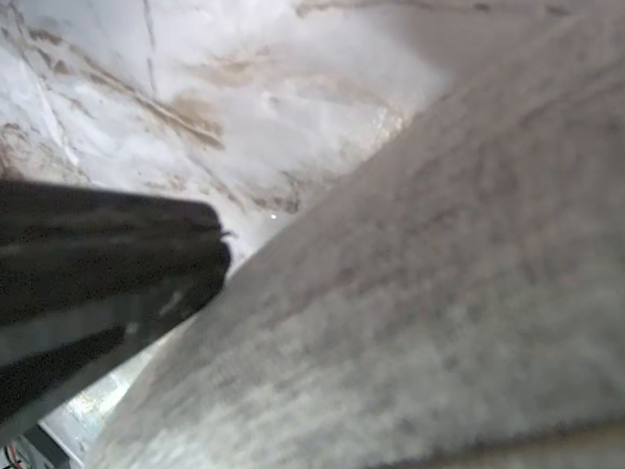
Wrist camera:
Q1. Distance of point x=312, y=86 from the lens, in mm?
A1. 114 mm.

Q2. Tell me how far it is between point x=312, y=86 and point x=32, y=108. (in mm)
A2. 126 mm.

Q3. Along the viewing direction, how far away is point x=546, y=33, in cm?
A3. 7.7 cm.

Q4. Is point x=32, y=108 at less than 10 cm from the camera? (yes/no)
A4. No.

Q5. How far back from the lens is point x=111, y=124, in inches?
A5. 6.8 in.

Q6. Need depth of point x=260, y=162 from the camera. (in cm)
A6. 13.7 cm.

